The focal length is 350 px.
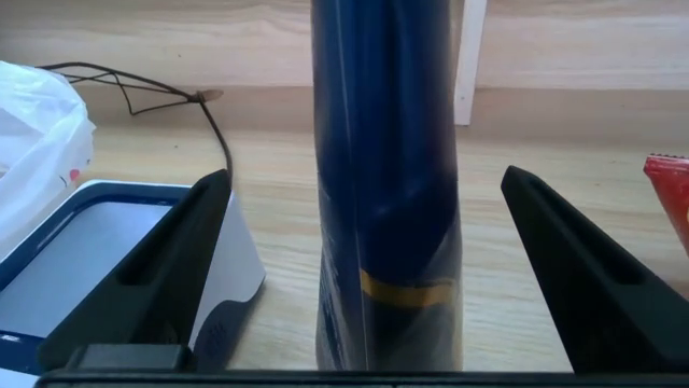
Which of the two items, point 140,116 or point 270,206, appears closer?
point 270,206

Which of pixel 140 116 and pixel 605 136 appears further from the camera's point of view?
pixel 140 116

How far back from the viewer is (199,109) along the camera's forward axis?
0.441m

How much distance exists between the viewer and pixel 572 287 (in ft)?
0.282

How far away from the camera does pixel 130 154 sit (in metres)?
0.369

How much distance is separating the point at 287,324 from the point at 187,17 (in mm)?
429

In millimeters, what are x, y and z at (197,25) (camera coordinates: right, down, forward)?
(-189, -220, 450)

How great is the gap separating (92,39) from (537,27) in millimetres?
580

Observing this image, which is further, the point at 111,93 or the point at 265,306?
the point at 111,93

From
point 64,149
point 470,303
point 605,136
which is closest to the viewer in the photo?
point 470,303

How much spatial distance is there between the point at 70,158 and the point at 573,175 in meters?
0.369

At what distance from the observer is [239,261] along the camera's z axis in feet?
0.601

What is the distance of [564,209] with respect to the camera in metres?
0.097

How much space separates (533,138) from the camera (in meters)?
0.309

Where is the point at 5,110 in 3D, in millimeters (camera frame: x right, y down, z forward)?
(-286, -72, 295)

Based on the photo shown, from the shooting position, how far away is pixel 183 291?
0.278ft

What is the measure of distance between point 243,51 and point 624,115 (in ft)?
1.406

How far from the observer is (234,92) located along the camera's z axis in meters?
0.476

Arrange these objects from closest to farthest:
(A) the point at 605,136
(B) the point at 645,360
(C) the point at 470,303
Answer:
(B) the point at 645,360 < (C) the point at 470,303 < (A) the point at 605,136

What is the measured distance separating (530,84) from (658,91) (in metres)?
0.118

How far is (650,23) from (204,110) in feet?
1.559

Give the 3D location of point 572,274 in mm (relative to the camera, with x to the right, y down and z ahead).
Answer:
(56, 20, 86)

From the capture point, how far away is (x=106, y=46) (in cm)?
50.3
